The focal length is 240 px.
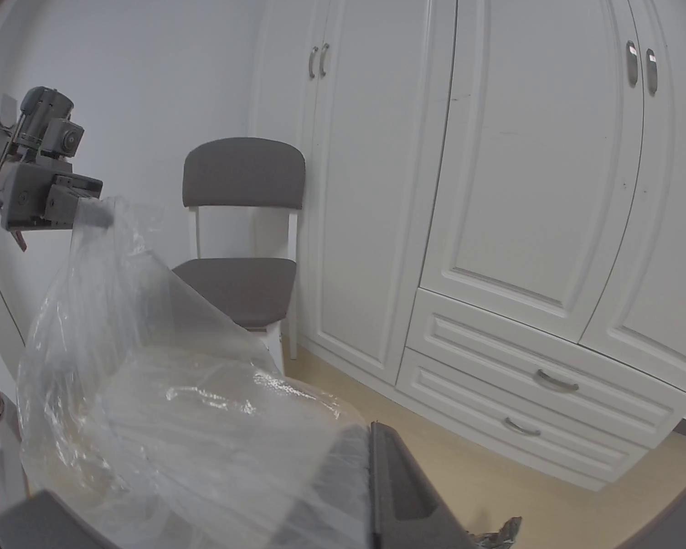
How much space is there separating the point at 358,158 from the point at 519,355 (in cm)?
62.8

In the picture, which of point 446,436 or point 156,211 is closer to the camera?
point 446,436

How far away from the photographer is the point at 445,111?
17.12 inches

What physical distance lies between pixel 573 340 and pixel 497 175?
0.39m

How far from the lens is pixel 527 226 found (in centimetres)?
38.9

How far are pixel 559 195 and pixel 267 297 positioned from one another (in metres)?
0.62

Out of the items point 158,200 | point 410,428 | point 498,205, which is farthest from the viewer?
point 158,200

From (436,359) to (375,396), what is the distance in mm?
308

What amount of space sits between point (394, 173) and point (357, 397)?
71.1 centimetres

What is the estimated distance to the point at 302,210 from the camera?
78.1 centimetres

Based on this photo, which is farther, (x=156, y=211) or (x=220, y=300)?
(x=156, y=211)

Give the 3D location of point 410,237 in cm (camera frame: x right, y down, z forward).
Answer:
(16.4, -9.1, 56.2)

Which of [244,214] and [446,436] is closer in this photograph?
[446,436]

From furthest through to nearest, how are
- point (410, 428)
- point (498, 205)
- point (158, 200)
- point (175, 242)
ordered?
point (175, 242), point (158, 200), point (410, 428), point (498, 205)

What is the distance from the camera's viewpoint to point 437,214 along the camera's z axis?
50.6cm

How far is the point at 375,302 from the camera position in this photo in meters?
0.68

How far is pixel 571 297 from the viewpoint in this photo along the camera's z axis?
0.35 metres

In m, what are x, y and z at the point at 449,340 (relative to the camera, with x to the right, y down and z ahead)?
(0.271, 0.164, 0.547)

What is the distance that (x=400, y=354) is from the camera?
0.66 meters

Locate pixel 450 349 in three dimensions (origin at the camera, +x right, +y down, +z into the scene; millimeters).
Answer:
(276, 190, 551)

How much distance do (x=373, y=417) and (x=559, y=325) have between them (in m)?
0.59

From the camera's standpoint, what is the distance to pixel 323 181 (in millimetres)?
693

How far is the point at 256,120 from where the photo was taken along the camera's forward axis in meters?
0.83
